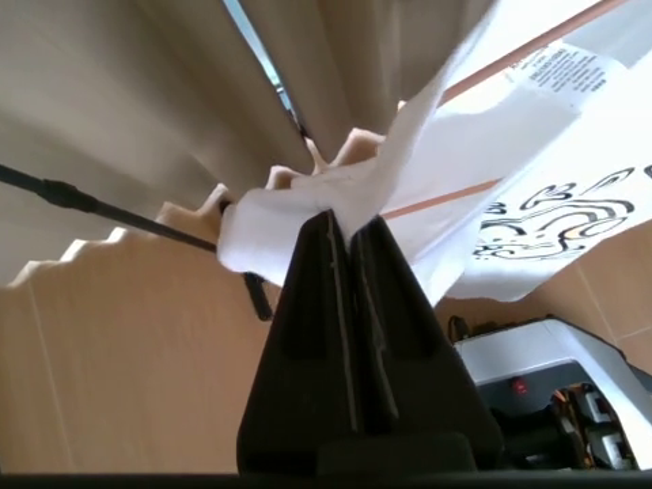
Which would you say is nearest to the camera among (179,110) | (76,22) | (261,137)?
(76,22)

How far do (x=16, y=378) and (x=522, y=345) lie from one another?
156.8 centimetres

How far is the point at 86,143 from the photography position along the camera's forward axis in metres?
0.81

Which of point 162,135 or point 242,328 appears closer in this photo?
point 162,135

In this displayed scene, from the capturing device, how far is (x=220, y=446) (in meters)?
1.28

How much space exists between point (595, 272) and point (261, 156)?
956 mm

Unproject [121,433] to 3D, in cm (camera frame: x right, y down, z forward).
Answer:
(-63.5, 58.9, 133.8)

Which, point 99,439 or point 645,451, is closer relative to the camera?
point 645,451

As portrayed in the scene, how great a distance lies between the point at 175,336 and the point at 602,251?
49.19 inches

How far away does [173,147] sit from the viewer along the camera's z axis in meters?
0.97

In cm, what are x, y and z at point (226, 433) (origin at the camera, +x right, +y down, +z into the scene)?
(-29.5, 55.8, 128.3)

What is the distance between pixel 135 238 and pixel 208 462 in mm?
741

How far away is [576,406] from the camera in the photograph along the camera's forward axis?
1.01 metres

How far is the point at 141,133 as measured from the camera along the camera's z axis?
0.86m

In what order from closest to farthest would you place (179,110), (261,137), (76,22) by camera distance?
(76,22), (179,110), (261,137)

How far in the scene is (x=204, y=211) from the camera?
1391 millimetres

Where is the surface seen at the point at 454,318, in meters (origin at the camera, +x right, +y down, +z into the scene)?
(0.351, 0.204, 1.229)

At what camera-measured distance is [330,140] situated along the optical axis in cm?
123.6

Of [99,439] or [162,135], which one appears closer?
[162,135]

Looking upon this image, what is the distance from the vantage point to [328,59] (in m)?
0.91

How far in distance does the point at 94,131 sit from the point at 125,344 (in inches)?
32.89

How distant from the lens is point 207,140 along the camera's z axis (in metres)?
0.98

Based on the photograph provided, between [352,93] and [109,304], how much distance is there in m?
1.02
